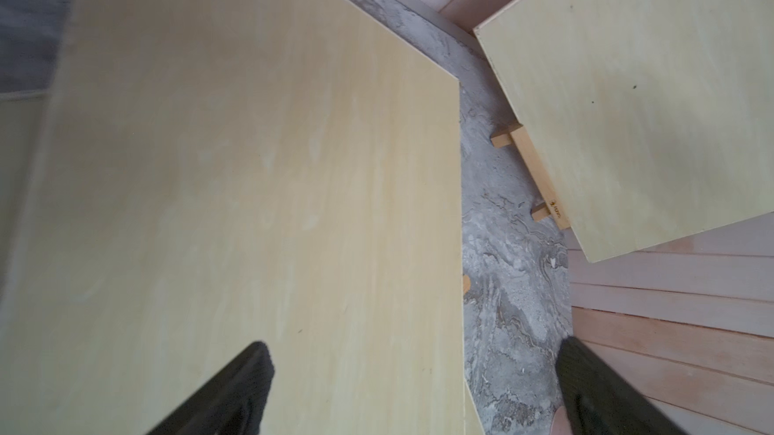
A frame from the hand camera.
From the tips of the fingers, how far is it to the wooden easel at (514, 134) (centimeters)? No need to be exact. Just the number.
37
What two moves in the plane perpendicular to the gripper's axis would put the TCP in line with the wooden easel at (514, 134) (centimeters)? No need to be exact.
right by 14 and down by 4
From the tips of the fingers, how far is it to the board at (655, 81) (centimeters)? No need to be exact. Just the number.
41
